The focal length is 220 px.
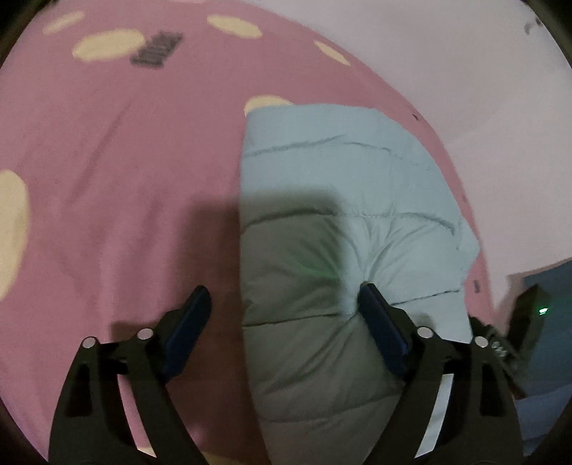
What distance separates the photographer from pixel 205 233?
0.14 metres

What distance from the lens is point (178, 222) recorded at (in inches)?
5.09

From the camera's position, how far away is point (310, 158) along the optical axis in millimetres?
140

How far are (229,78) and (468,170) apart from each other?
1.10 metres

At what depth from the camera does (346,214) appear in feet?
0.42

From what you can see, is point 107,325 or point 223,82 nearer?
point 107,325

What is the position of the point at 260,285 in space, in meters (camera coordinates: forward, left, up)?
(0.108, 0.012, -0.027)

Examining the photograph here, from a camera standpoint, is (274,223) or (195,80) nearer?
(274,223)

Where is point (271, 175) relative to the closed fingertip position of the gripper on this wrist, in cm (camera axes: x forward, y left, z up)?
(0.5, 0.8, 7.1)

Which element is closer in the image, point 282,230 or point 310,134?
point 282,230

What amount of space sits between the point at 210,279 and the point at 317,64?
44.3 centimetres

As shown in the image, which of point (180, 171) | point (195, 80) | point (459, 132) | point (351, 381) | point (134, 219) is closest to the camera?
point (351, 381)

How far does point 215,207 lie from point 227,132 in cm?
7.5

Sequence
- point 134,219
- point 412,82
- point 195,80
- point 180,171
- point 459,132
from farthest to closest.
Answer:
1. point 459,132
2. point 412,82
3. point 195,80
4. point 180,171
5. point 134,219

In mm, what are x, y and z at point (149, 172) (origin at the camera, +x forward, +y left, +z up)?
(127, 94, 41)

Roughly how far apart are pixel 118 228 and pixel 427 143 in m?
0.80

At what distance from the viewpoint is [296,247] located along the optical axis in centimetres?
11.5

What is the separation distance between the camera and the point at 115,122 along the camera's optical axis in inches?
4.76

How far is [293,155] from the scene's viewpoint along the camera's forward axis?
141 mm

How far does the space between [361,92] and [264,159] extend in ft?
1.37

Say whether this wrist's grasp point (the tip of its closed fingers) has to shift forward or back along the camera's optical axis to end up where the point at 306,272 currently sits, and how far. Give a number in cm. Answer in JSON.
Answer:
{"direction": "back", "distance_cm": 2.1}

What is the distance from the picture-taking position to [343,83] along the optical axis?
14.36 inches

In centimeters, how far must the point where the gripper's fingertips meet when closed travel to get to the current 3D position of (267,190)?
6.1

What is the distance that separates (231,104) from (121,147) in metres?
0.12

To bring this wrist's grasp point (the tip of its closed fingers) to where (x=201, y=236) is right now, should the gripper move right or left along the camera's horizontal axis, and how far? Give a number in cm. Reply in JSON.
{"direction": "left", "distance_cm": 5.3}

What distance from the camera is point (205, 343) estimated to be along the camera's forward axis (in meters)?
0.11

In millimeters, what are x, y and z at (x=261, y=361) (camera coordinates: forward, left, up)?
(91, 11, -61)
